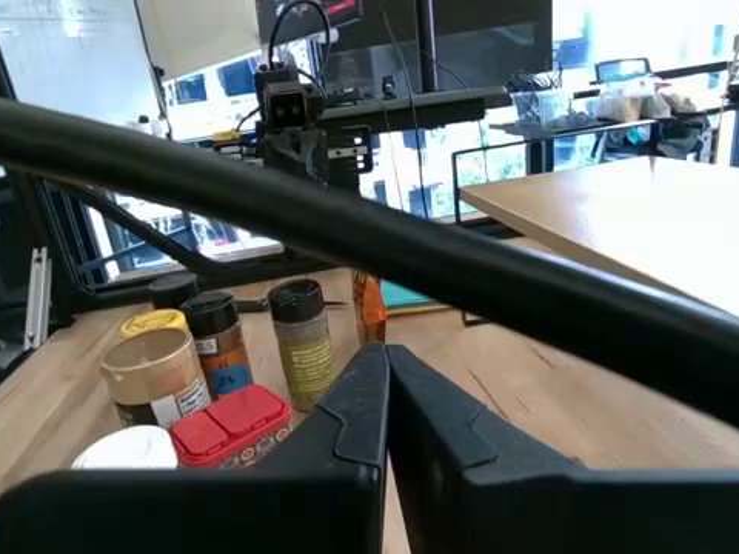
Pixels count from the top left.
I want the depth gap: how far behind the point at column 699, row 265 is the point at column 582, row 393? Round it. around 16cm
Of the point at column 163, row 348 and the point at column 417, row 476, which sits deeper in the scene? the point at column 163, row 348
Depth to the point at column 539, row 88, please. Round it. around 243cm
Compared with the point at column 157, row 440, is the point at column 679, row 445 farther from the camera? yes
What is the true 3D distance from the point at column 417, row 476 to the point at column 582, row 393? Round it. around 36cm
